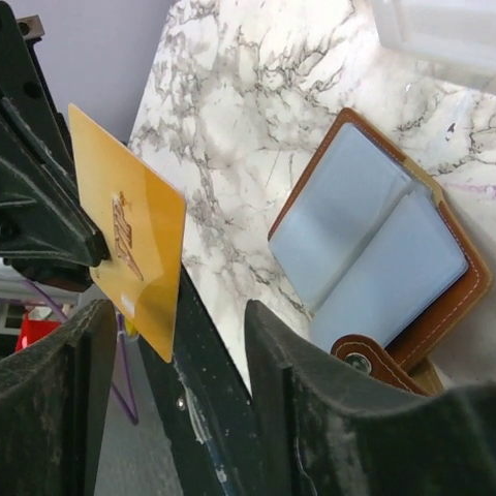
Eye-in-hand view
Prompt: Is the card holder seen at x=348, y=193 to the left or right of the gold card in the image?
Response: right

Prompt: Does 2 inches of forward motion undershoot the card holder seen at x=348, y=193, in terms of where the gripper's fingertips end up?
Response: yes

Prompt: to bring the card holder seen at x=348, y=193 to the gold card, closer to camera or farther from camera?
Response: closer

